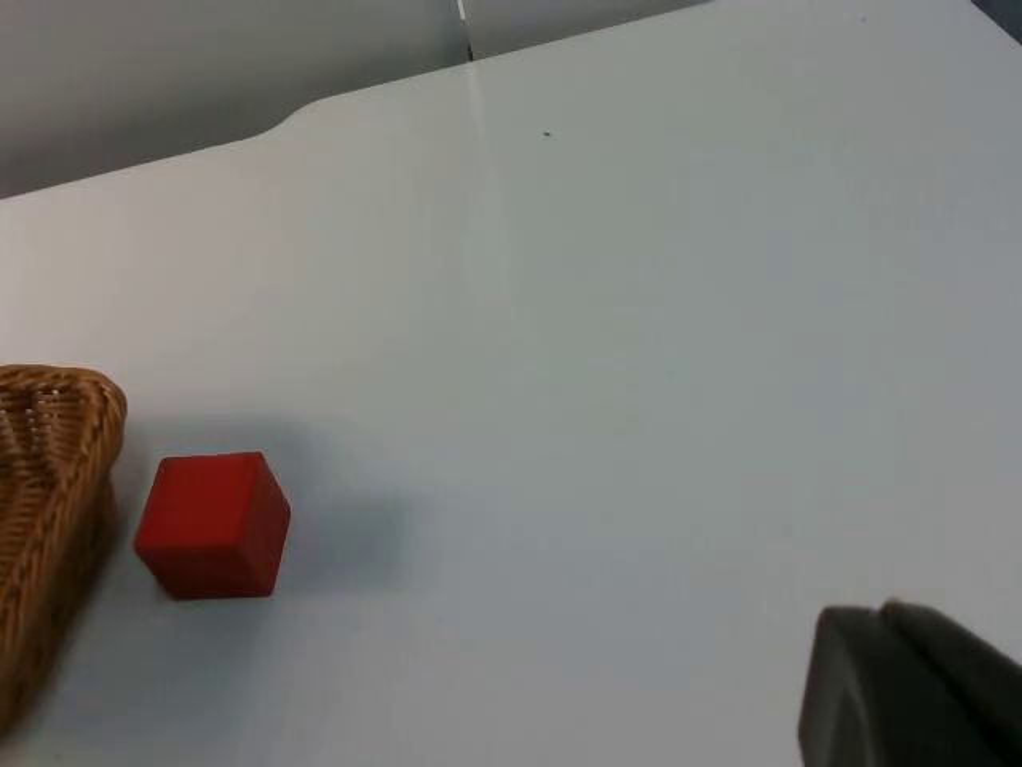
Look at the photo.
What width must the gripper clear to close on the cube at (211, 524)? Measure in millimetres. Something like 72 mm.
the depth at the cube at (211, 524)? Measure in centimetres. The cube at (211, 524) sits about 43.3 cm away.
